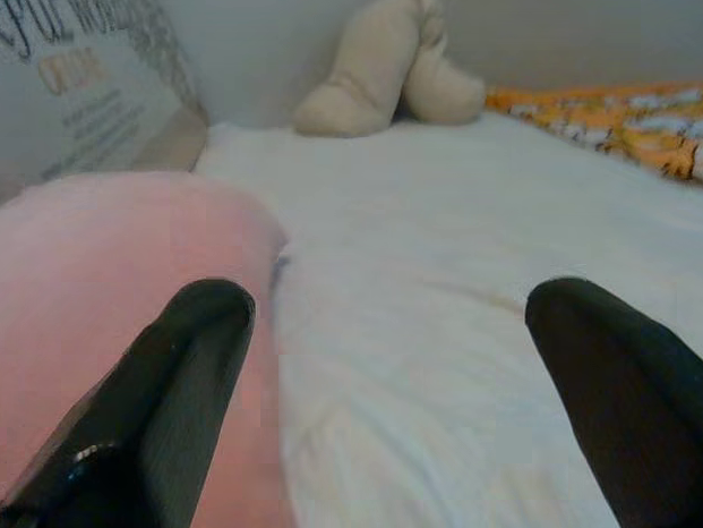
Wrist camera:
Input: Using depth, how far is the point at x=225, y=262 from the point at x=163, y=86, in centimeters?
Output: Approx. 76 cm.
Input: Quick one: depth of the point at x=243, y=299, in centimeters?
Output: Approx. 10 cm.
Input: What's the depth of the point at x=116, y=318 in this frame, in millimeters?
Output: Approx. 234 mm.
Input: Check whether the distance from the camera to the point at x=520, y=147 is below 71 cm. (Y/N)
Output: N.
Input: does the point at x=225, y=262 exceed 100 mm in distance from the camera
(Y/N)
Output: Y.
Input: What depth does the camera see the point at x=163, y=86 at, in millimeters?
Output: Approx. 909 mm.
